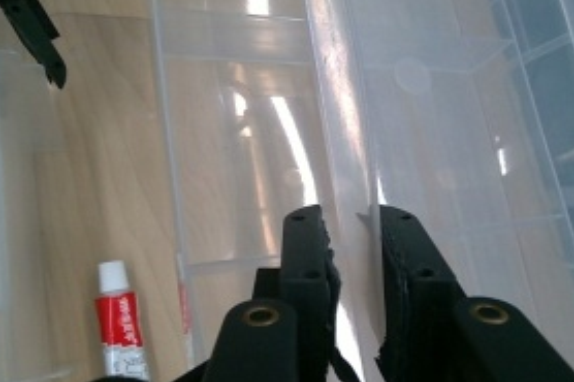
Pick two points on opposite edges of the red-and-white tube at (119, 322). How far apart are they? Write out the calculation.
Physical span ~ 1.9 cm
Endpoints: (99, 325), (138, 320)
Span in the image = sqrt((138 - 99)**2 + (325 - 320)**2) = 39 px
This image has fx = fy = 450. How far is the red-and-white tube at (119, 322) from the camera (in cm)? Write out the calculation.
Distance = focal length * physical span / span in the image = 450 * 1.9 / 39 = 21.9 cm
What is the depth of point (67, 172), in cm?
26.1
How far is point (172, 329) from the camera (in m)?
0.261
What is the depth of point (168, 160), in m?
0.282
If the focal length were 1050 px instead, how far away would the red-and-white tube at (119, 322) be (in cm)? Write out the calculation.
Distance = focal length * physical span / span in the image = 1050 * 1.9 / 39 = 51.2 cm
